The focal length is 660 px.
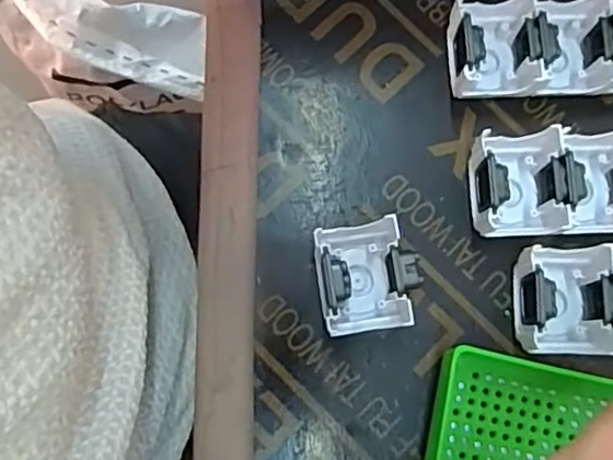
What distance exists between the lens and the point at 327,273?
13.39 inches

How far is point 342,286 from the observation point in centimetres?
34.1

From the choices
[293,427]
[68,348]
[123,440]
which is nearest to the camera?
[68,348]

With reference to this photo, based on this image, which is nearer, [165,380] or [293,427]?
[293,427]

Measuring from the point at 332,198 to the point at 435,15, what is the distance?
5.17 inches

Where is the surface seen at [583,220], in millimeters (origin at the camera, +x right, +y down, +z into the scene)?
(161, -5, 374)

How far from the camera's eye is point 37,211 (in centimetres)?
26.7

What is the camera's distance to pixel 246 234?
1.201 ft

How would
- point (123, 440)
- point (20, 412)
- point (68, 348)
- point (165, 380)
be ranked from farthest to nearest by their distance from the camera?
point (165, 380) → point (123, 440) → point (68, 348) → point (20, 412)

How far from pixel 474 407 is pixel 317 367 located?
87 mm

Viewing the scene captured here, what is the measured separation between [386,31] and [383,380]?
0.677ft

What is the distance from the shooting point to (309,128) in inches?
15.16

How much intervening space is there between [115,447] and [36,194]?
0.128 meters

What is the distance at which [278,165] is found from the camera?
38.2 cm

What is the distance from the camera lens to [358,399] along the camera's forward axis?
1.182 ft

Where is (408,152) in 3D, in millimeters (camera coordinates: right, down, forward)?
(60, -45, 385)

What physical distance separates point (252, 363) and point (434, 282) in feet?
0.363

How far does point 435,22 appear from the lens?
15.72 inches

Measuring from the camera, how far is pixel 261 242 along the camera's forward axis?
375mm

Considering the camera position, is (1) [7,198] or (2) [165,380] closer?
(1) [7,198]

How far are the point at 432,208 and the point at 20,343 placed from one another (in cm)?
22.8

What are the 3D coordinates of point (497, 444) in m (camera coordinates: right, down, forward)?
(0.101, 0.114, 0.345)

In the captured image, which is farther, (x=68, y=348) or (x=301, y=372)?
(x=301, y=372)
